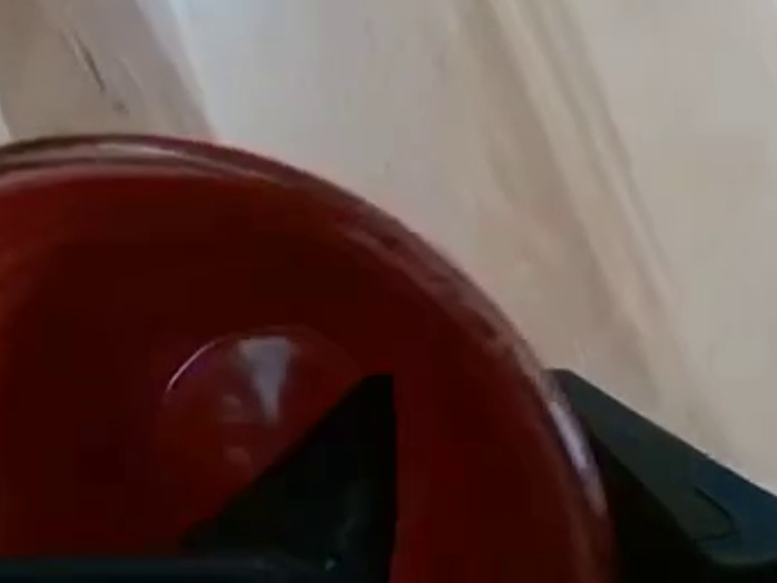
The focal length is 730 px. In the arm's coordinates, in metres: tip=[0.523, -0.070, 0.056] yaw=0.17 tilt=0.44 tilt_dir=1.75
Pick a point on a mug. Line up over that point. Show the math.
Mug: at (32, 333)
Spot straight below the gripper: (454, 378)
Error right in the image ≈ -0.070 m
Error up in the image ≈ 0.009 m
Image right, in the arm's axes = (cos(yaw), sin(yaw)) = (cos(0.17), sin(0.17)) = (0.986, 0.169)
Image up, in the arm's axes = (-sin(yaw), cos(yaw)) = (-0.169, 0.986)
Move = error right · image right + error up · image up = -0.070 · (0.986, 0.169) + 0.009 · (-0.169, 0.986) = (-0.071, -0.003) m
New position = tip + move = (0.523, -0.070) + (-0.071, -0.003) = (0.452, -0.073) m
Length of the move = √((-0.071)² + (-0.003)²) = 0.071 m
Lined up already (within 0.02 m)? 0.071 ≥ 0.02, so no
